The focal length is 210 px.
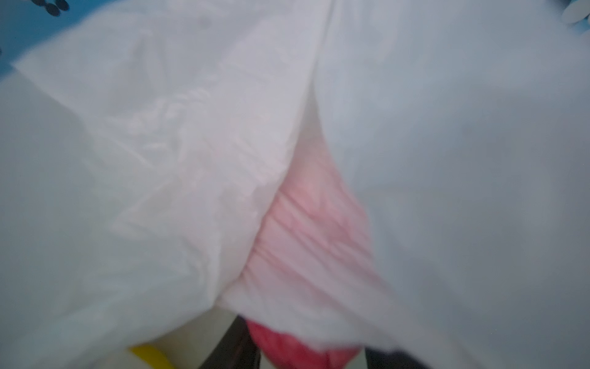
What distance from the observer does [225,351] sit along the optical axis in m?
0.061

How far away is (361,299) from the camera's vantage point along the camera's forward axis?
119mm

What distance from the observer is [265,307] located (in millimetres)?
80

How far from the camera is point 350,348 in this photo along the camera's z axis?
0.077 meters

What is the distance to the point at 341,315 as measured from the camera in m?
0.097
